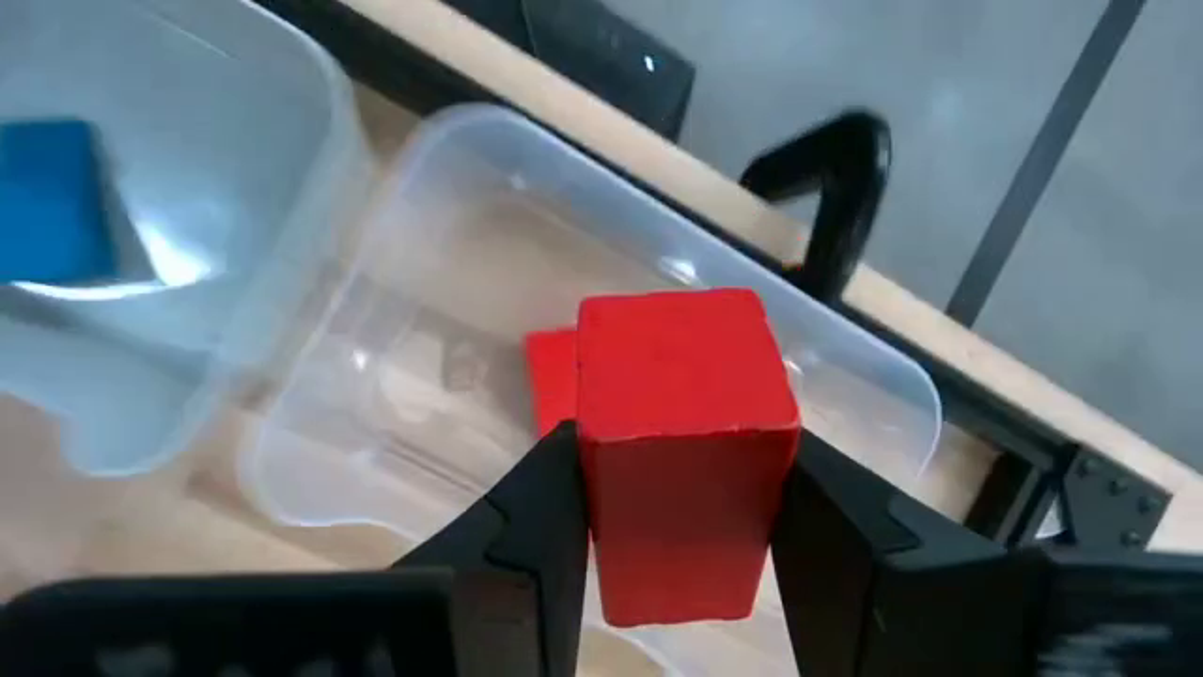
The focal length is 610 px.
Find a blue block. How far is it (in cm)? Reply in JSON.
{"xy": [55, 196], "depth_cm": 21.5}
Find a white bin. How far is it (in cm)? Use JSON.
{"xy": [322, 179], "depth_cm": 24.7}
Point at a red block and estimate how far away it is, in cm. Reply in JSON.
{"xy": [681, 452], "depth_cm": 8.0}
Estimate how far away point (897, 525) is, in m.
0.067
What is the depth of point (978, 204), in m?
1.262
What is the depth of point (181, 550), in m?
0.248
